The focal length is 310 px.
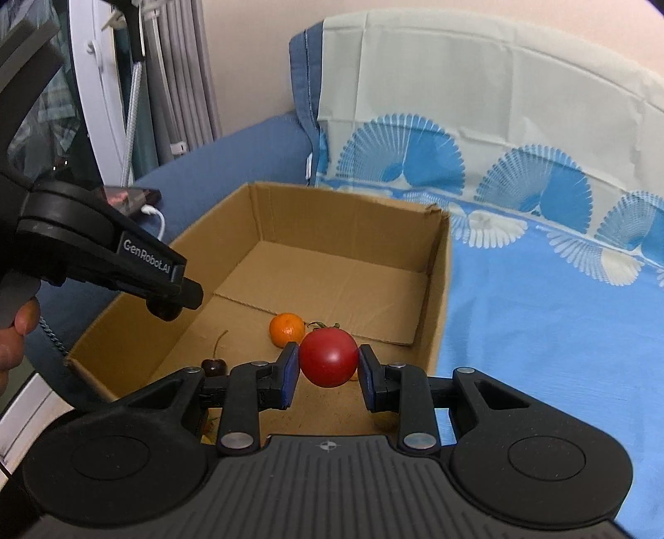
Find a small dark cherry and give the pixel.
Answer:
(214,366)

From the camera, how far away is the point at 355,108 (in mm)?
565

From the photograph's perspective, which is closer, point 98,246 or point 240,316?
point 98,246

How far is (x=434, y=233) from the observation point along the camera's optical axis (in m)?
0.36

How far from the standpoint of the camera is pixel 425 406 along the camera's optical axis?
71mm

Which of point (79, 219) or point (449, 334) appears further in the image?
point (449, 334)

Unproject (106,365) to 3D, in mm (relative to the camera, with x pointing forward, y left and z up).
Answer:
(231, 212, -83)

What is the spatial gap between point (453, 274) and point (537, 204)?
280 mm

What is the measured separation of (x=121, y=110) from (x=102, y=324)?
900mm

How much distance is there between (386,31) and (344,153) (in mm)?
286

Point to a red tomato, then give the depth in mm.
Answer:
[329, 362], 127 mm

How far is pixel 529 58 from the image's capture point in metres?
0.38

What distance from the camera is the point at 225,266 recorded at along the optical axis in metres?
0.41

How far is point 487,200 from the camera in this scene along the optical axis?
1.794 feet

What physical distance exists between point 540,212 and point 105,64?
4.173 feet

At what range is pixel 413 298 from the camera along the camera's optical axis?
37.1 cm

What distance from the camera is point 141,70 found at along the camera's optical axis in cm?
51.6

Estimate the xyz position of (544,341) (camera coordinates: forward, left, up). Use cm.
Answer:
(33.0, -28.1, -8.3)

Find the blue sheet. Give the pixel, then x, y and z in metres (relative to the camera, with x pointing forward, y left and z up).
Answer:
(560, 332), at (0.335, -0.318, -0.075)
